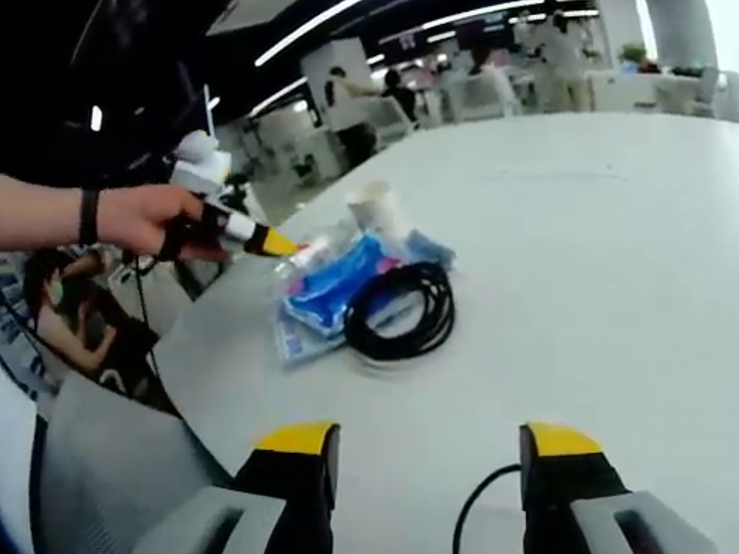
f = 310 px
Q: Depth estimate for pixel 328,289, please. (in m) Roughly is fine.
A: 0.34 m.
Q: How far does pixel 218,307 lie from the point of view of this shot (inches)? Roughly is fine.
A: 21 in.
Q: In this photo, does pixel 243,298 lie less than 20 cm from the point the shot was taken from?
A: No.
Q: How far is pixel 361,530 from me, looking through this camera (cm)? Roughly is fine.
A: 16 cm.
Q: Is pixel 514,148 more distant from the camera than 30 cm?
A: Yes.
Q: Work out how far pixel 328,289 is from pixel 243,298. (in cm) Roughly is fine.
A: 24 cm.
